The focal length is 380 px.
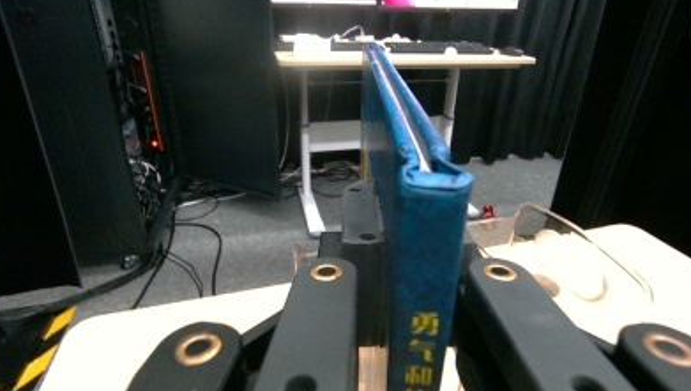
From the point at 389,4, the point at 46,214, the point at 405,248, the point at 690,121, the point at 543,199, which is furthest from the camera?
the point at 543,199

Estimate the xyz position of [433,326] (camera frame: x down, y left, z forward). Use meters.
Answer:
(0.023, -0.016, 0.068)

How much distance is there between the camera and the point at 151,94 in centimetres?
166.5

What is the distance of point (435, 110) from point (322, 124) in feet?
2.12

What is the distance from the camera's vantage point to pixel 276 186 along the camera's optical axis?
1.75 metres

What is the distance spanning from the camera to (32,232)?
3.609 ft

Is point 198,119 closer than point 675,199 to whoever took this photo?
No

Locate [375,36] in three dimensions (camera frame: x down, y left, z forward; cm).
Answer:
(-76.2, -14.5, 182.1)

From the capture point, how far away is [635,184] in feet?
4.59

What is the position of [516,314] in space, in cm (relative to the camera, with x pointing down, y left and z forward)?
(1.9, -2.8, 6.2)

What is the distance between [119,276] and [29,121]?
0.64 metres

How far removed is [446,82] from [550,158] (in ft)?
3.51

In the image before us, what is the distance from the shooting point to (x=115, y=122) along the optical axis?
1218 mm

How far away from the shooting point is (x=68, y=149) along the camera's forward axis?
1212 millimetres

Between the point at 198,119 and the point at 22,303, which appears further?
the point at 198,119

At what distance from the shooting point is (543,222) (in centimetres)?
37.0

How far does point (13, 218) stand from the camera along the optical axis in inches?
42.14

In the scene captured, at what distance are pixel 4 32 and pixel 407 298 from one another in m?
1.19

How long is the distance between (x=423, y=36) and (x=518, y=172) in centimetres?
103.6

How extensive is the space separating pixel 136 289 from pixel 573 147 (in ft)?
5.40

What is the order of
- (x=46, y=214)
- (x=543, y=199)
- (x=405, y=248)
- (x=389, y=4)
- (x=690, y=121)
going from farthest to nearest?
(x=543, y=199)
(x=389, y=4)
(x=690, y=121)
(x=46, y=214)
(x=405, y=248)

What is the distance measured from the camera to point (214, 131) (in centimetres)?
173.5
